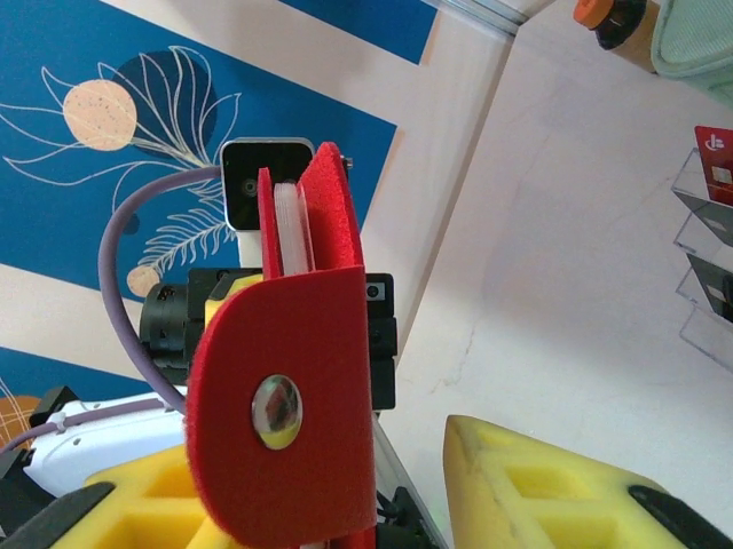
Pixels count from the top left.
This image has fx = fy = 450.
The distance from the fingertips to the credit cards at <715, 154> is 23 centimetres.
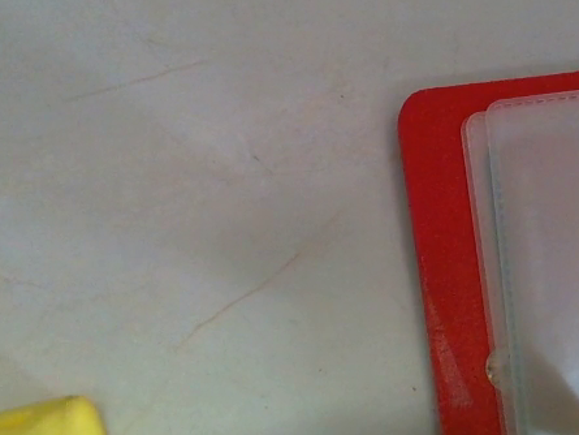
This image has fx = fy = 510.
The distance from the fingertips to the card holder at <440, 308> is 3 centimetres.
